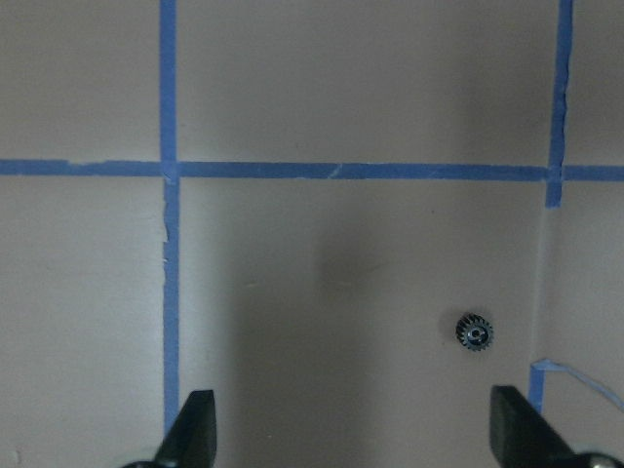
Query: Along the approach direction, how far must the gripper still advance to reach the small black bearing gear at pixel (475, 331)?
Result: around 134 mm
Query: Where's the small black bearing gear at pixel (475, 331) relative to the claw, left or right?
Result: right
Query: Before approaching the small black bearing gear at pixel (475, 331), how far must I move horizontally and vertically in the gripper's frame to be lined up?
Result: 91 mm right; 20 mm down
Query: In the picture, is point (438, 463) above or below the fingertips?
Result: below
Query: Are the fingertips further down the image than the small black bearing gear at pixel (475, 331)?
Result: yes
